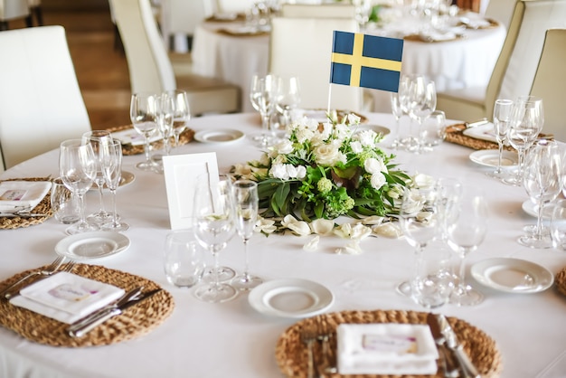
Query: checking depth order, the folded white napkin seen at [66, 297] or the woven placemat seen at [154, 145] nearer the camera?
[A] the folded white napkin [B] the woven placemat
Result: A
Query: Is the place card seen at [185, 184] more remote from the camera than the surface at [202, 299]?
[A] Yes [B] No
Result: A
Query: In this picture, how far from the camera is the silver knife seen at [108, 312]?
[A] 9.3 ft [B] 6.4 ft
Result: B
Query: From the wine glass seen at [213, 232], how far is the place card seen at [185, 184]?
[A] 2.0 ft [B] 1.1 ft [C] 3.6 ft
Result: B
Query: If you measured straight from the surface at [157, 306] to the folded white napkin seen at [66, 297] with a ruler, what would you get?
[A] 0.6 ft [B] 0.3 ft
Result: A
